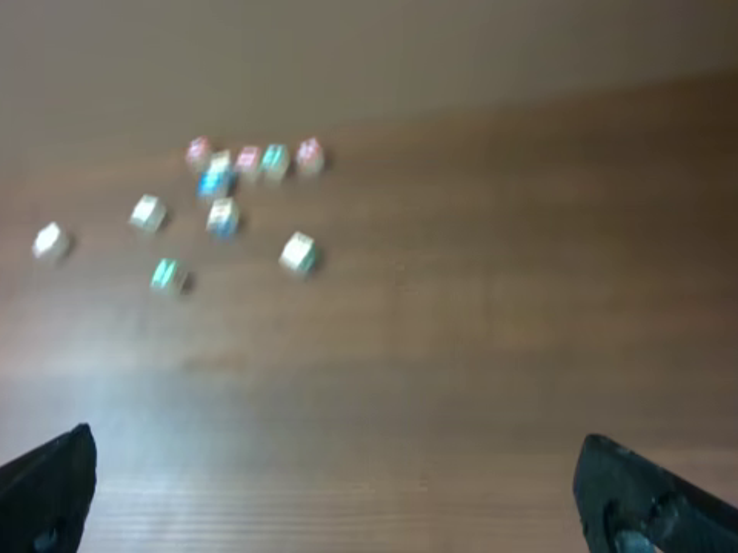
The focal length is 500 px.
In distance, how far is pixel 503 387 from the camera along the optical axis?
54.3cm

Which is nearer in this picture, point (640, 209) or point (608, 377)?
point (608, 377)

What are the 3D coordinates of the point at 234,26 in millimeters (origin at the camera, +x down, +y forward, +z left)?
(-322, 628, 173)

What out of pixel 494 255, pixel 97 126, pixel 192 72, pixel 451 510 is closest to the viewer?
pixel 451 510

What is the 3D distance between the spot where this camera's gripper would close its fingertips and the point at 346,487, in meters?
0.452

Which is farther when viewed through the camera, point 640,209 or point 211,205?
point 211,205

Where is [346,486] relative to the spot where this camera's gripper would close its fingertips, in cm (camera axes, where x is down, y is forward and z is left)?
(18.0, 41.4, 1.7)

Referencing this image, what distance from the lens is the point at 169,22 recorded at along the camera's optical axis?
616mm

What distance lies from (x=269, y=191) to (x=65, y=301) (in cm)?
33.0

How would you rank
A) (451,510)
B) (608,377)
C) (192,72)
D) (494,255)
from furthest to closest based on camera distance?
1. (192,72)
2. (494,255)
3. (608,377)
4. (451,510)

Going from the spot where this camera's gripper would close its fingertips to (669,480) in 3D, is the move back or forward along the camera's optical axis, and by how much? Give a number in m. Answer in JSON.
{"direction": "back", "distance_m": 0.019}

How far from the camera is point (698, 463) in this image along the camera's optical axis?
0.485 metres

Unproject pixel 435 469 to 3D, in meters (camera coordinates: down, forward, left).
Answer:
(0.194, 0.508, -0.067)

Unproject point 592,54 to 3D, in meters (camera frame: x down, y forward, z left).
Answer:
(-0.303, 0.697, -0.304)

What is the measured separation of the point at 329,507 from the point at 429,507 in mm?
99

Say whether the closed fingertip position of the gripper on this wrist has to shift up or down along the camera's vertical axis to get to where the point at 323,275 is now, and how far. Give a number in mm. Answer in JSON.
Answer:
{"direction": "up", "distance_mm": 36}

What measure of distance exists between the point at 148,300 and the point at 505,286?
0.464m

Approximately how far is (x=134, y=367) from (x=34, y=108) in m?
0.436

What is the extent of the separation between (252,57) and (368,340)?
0.412m

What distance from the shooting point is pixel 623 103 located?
2.408 ft

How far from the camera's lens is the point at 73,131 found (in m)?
0.753

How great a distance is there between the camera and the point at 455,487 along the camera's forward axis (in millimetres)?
497

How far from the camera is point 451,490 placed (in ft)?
1.627

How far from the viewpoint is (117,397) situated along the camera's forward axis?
1.935ft

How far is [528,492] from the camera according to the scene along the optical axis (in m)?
0.488

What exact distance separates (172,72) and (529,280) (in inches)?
21.78

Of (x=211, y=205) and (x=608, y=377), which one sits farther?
(x=211, y=205)
